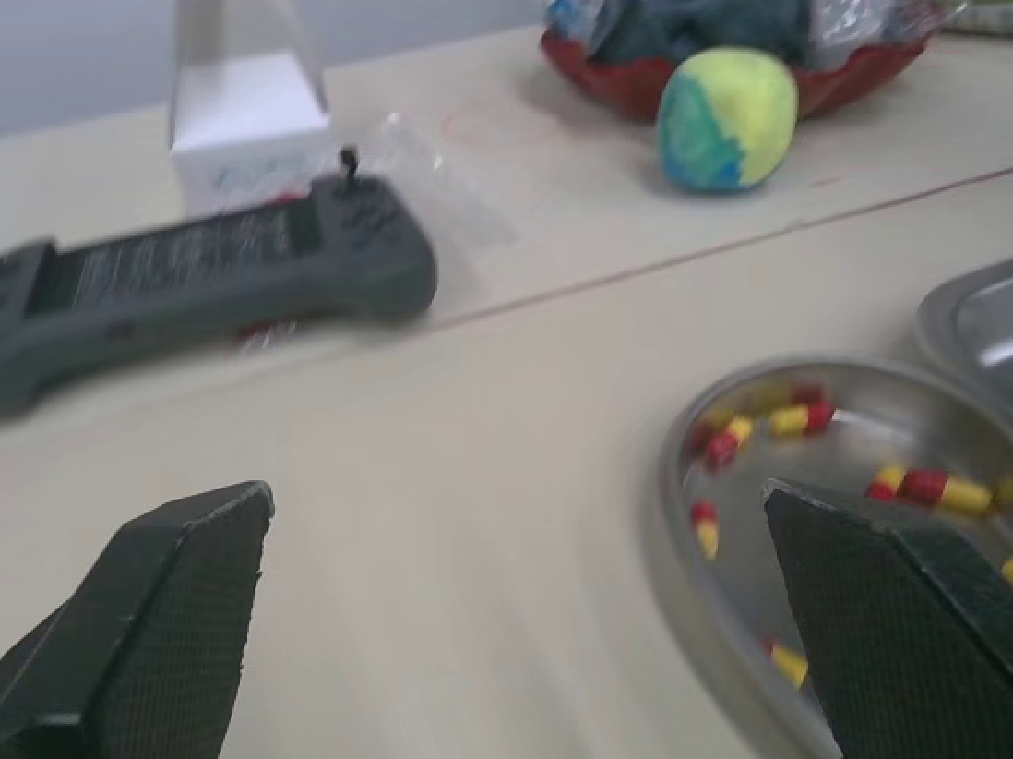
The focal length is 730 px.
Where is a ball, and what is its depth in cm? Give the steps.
Pixel: (726, 119)
Opposite edges: (727, 47), (727, 192)
Apparent size = 192 - 47 = 145 px
True size ≈ 6.9 cm
Distance from the camera = focal length × true size / apparent size = 730 × 6.9 / 145 = 34.7 cm
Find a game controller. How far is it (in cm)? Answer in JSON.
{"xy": [178, 292], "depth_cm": 30.1}
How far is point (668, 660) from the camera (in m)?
0.193
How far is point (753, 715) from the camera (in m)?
0.179
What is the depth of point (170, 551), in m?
0.071
